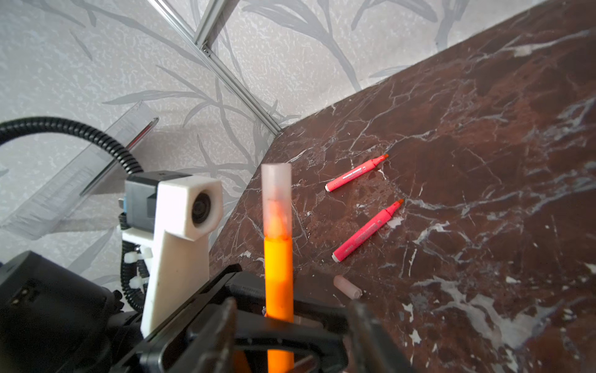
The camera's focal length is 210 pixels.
> open gripper how much for the pen cap at pixel (282, 213) (centimeters)? Digits only.
1.5
> How far are the pen cap at pixel (282, 213) and the orange pen at pixel (280, 289) from each other (centimeters)? Digits only.
4.0
> Where along the depth axis is the pen cap at pixel (282, 213), counting from the camera (centimeters)? Digits only.
11.1
